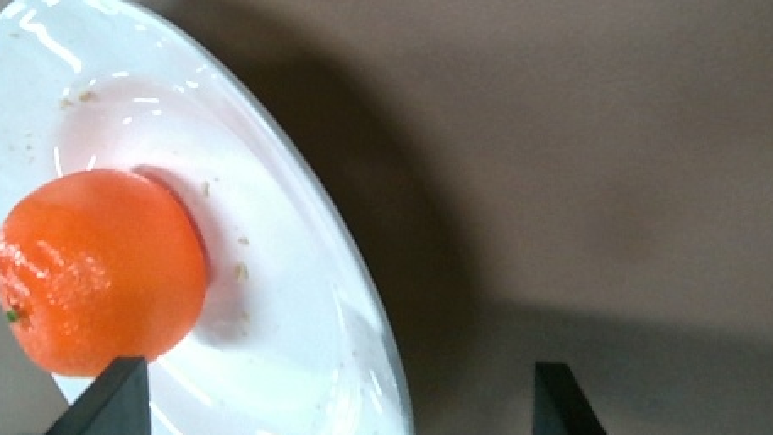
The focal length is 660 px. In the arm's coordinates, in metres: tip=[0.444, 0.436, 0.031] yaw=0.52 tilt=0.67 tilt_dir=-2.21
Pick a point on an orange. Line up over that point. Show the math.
Orange: at (98, 258)
Where the gripper would land: (423, 306)
Offset right in the picture: about -0.092 m
Offset up in the picture: about 0.007 m
Picture right, in the arm's axes = (cos(yaw), sin(yaw)) = (cos(0.52), sin(0.52)) = (0.868, 0.497)
Picture up, in the arm's axes = (-sin(yaw), cos(yaw)) = (-0.497, 0.868)
Move = offset right * picture right + offset up * picture up = -0.092 * (0.868, 0.497) + 0.007 * (-0.497, 0.868) = (-0.083, -0.040) m
Goal = tip + move = (0.444, 0.436) + (-0.083, -0.040) = (0.361, 0.396) m
Distance to move = sqrt((-0.083)^2 + (-0.040)^2) = 0.092 m
Already lined up (within 0.02 m)? 0.092 >= 0.02, so no
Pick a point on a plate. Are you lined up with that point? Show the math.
Plate: at (278, 405)
Where the gripper would land: (423, 306)
Offset right in the picture: about -0.058 m
Offset up in the picture: about -0.063 m
Picture right, in the arm's axes = (cos(yaw), sin(yaw)) = (cos(0.52), sin(0.52)) = (0.868, 0.497)
Picture up, in the arm's axes = (-sin(yaw), cos(yaw)) = (-0.497, 0.868)
Move = offset right * picture right + offset up * picture up = -0.058 * (0.868, 0.497) + (-0.063) * (-0.497, 0.868) = (-0.019, -0.084) m
Goal = tip + move = (0.444, 0.436) + (-0.019, -0.084) = (0.425, 0.352) m
Distance to move = sqrt((-0.019)^2 + (-0.084)^2) = 0.086 m
Lined up (within 0.02 m)? 0.086 >= 0.02, so no
